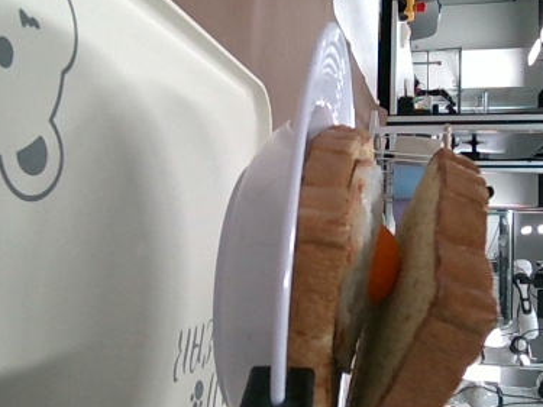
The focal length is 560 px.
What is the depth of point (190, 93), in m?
0.34
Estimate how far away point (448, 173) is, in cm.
19.3
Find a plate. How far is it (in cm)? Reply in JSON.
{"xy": [258, 233], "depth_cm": 16.1}
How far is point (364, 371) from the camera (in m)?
0.18
